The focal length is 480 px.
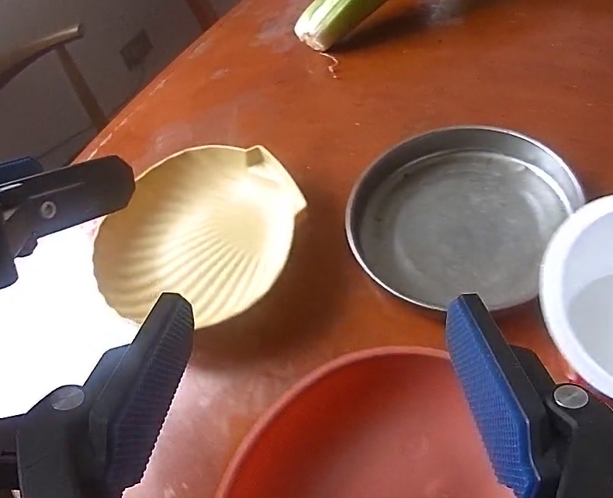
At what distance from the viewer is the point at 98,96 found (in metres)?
1.126

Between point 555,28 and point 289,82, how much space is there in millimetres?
262

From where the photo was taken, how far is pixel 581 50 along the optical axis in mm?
346

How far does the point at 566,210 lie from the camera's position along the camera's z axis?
250 mm

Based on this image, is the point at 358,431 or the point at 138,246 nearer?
the point at 358,431

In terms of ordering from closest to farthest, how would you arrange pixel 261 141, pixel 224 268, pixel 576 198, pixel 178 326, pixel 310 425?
1. pixel 178 326
2. pixel 310 425
3. pixel 576 198
4. pixel 224 268
5. pixel 261 141

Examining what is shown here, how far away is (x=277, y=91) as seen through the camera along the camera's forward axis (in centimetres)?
40.6

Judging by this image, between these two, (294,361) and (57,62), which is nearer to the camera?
(294,361)

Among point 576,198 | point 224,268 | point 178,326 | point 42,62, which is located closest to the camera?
point 178,326

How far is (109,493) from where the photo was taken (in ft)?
0.220

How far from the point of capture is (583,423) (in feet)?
0.227

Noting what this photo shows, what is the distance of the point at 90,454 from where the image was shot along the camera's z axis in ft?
0.231

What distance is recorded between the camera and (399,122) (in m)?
0.343

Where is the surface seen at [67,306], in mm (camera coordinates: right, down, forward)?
(-168, 45, 310)

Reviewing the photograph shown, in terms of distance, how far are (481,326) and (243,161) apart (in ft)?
0.816

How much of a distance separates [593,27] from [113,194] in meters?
0.442

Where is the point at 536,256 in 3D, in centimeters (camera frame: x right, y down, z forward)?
(12.7, 0.7, 24.5)

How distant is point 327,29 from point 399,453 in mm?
355

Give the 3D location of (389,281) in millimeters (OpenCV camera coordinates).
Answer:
(45, 18, 261)

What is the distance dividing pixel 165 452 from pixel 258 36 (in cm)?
42.8

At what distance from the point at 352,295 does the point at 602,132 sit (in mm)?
213

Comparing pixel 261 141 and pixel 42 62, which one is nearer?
pixel 261 141

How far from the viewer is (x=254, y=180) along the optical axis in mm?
323
